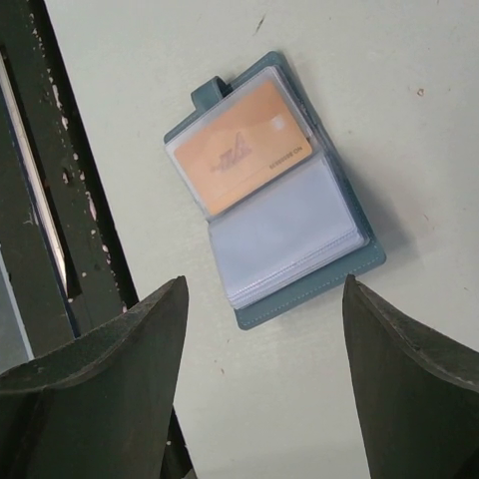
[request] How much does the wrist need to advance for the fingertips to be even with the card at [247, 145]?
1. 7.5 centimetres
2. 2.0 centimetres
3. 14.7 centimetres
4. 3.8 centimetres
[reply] 3. 14.7 centimetres
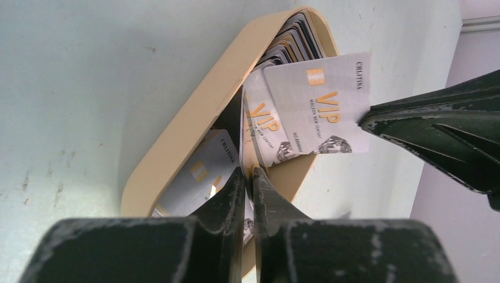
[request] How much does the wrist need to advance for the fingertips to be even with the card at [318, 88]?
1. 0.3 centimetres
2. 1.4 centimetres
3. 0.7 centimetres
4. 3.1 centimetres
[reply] 4. 3.1 centimetres
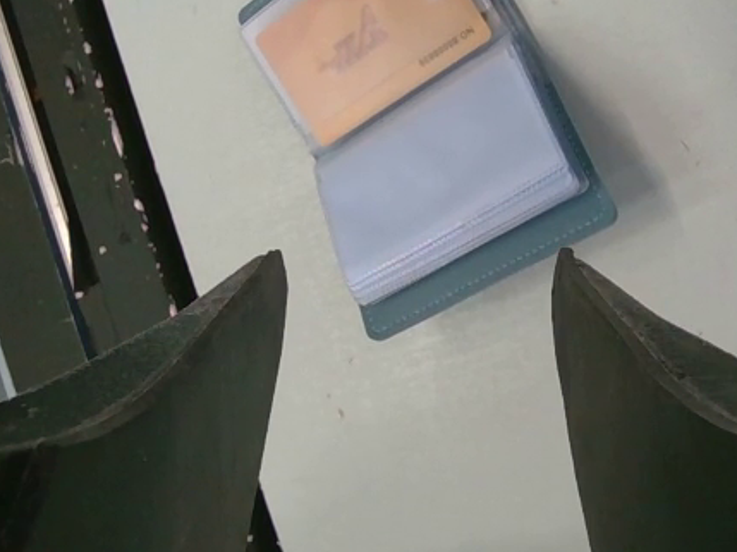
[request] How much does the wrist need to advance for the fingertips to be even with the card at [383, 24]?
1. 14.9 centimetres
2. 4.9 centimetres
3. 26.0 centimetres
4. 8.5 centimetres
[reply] 1. 14.9 centimetres
